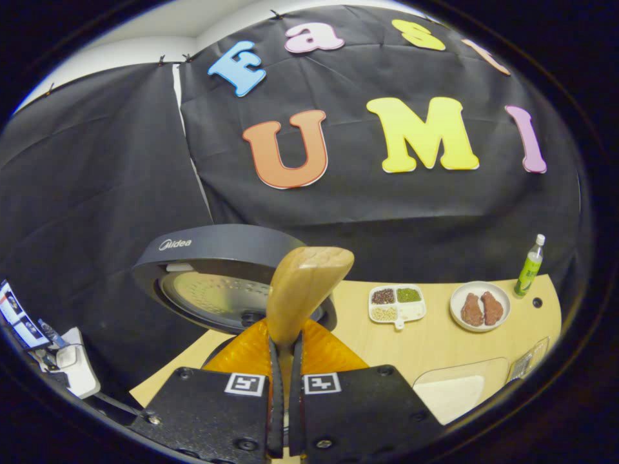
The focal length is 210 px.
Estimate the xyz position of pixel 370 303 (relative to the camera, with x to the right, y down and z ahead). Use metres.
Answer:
(0.187, 0.236, 0.563)

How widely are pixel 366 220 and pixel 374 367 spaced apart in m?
0.664

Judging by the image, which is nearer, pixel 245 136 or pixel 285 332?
pixel 285 332

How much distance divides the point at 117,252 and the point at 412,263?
125.4cm

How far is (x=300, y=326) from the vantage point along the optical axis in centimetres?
10.2

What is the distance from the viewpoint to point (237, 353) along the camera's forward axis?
0.281ft

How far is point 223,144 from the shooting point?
2.372ft

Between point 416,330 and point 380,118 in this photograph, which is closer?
point 416,330

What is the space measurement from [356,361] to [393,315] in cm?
49.3

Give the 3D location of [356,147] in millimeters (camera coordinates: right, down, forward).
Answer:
(166, -318, 624)

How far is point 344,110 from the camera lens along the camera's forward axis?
22.88 inches

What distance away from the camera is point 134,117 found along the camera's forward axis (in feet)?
1.521

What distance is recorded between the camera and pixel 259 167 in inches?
28.52

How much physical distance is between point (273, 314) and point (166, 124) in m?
0.930

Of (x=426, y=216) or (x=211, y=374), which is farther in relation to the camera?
(x=426, y=216)

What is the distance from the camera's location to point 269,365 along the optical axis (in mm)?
79

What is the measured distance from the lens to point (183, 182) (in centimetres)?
73.8

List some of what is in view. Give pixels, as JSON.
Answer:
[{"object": "green bottle", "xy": [530, 266]}]
